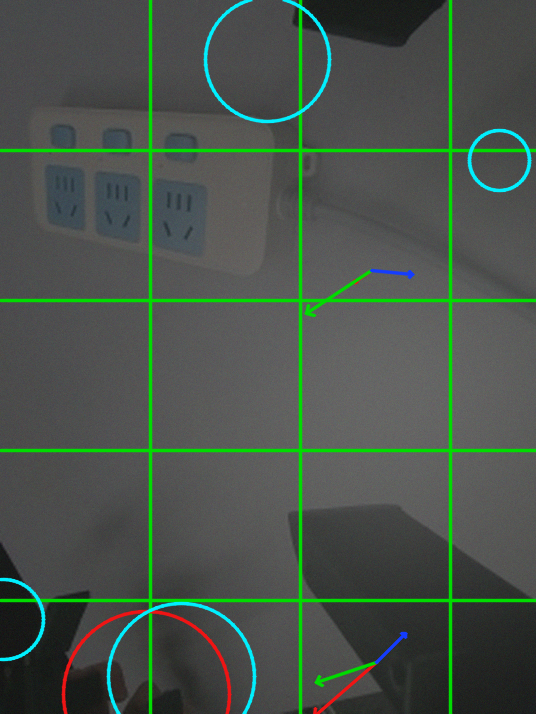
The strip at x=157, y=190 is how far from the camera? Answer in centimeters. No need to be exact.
24 centimetres.
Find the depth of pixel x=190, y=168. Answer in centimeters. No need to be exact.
22 centimetres.
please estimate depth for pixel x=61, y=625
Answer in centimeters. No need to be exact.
32 centimetres.
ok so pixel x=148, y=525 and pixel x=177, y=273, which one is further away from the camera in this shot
Pixel x=148, y=525.
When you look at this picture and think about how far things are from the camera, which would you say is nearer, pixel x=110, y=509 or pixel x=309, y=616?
Pixel x=309, y=616.
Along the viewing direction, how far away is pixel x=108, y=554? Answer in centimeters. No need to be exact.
41 centimetres.
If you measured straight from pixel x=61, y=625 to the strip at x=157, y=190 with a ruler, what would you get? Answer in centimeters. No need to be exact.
28 centimetres.
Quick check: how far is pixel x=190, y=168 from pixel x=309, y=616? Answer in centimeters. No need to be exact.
27 centimetres.
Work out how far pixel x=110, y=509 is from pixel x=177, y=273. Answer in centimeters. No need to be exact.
21 centimetres.
